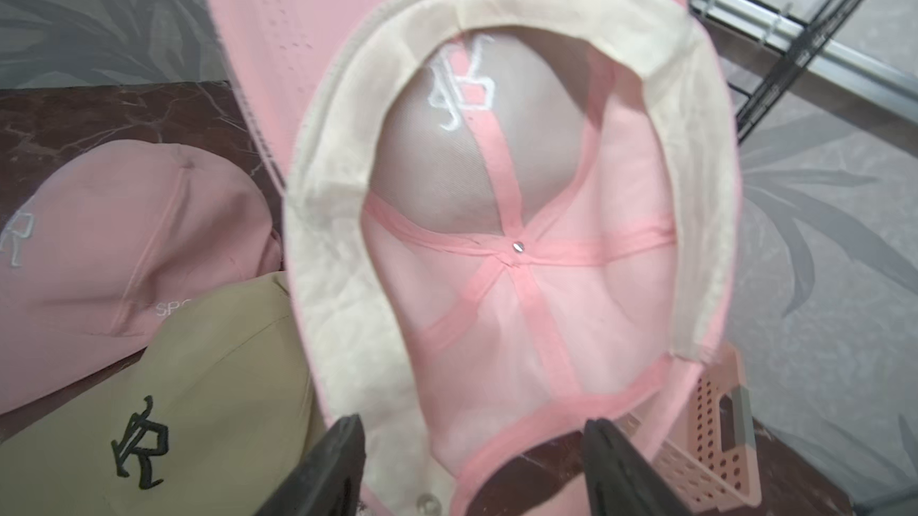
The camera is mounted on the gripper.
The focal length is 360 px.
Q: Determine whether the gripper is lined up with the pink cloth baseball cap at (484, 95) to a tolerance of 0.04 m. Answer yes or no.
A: No
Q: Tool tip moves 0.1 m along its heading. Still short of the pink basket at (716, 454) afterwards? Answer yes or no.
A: Yes
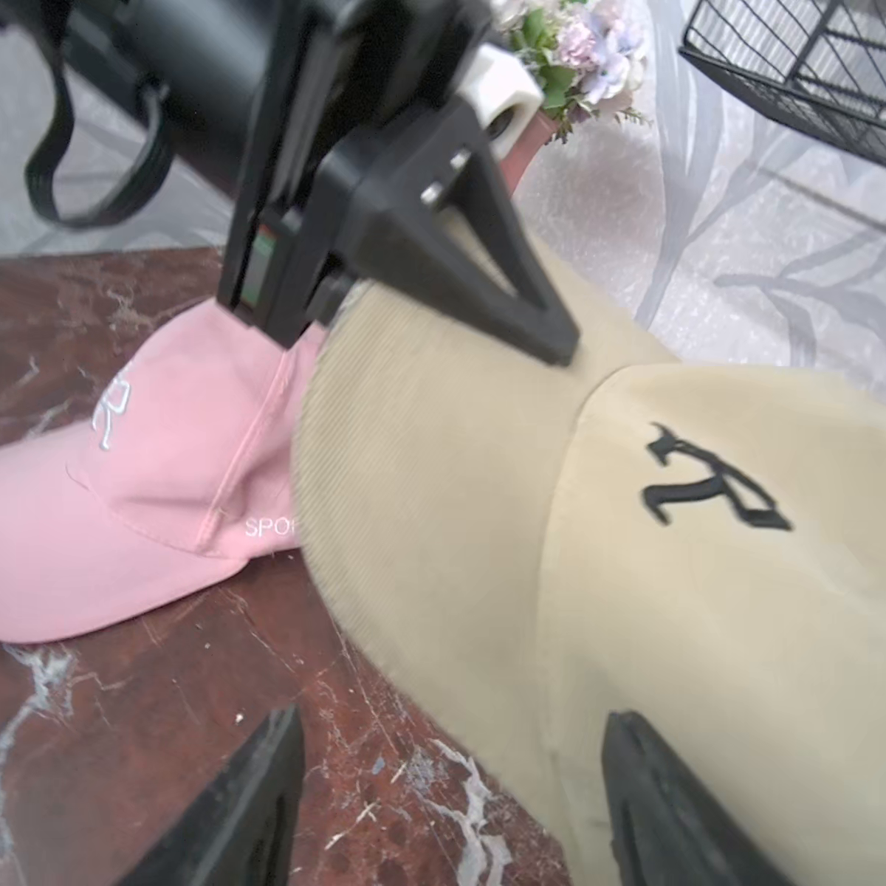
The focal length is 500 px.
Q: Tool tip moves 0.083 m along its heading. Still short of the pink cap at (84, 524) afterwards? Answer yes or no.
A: Yes
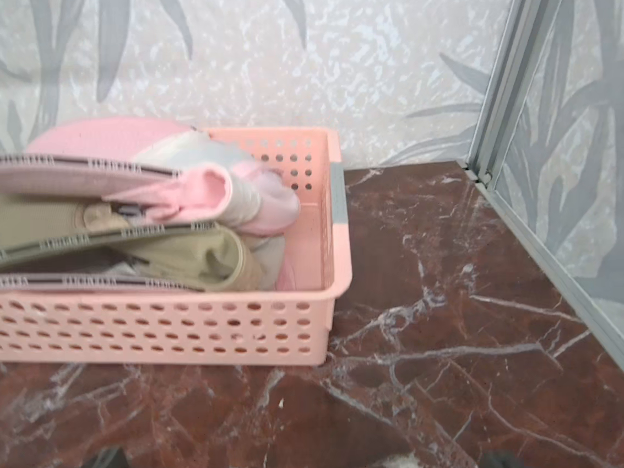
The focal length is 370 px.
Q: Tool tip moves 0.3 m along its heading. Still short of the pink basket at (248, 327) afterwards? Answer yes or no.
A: No
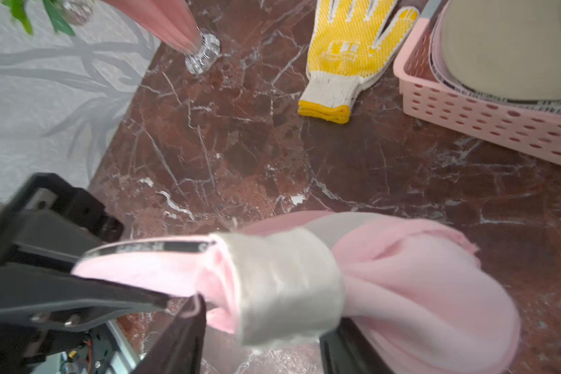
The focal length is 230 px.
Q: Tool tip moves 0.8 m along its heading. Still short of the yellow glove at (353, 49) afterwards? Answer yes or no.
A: No
